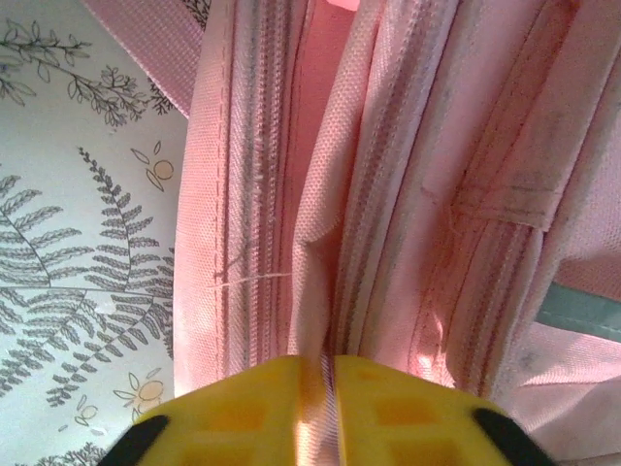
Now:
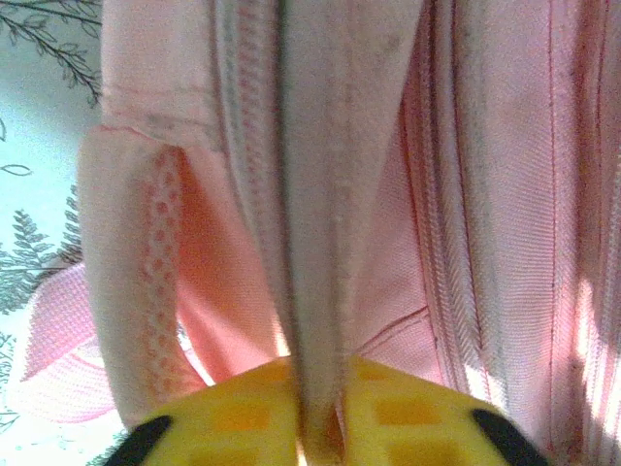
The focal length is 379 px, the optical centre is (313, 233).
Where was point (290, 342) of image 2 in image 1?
moved
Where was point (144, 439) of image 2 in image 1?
on the gripper
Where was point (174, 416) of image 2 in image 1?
on the gripper
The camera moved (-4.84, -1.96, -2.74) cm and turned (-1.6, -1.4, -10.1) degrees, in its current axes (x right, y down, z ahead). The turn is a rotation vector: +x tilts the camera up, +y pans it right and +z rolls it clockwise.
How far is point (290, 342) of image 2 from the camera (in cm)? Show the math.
Match in image 1: it moved, so can't triangulate
Depth ≈ 7.5 cm
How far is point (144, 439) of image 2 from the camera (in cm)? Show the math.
Match in image 1: it moves with the camera, so can't triangulate
Depth ≈ 5.8 cm
